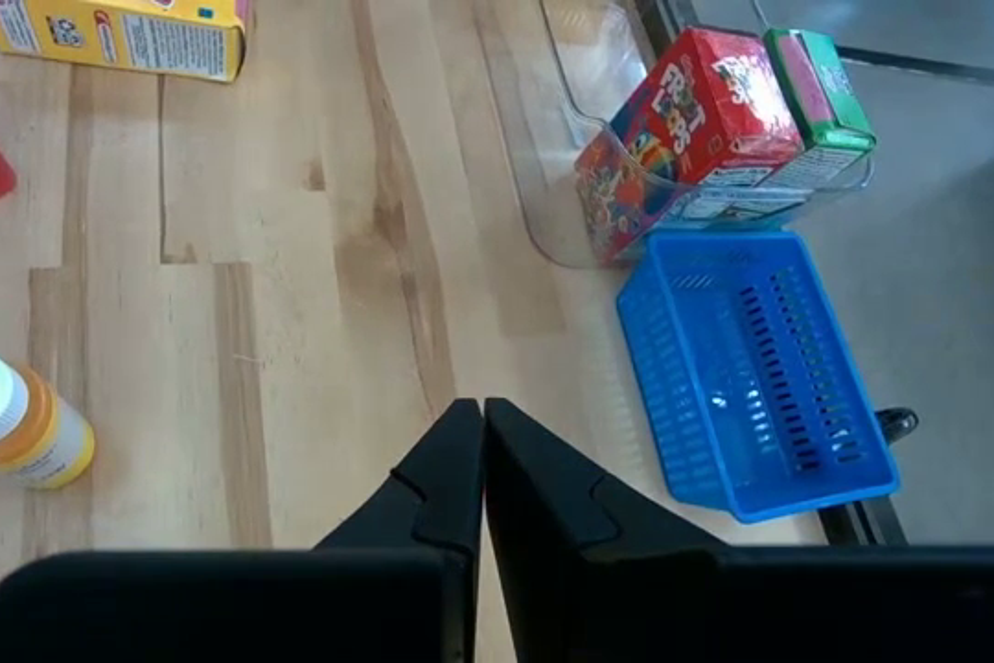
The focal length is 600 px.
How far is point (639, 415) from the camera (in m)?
0.349
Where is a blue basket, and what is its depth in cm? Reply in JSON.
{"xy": [774, 452], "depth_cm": 36.2}
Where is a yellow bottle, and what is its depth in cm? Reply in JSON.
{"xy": [0, 424], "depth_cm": 17.8}
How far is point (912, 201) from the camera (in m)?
1.941
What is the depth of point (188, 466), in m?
0.271
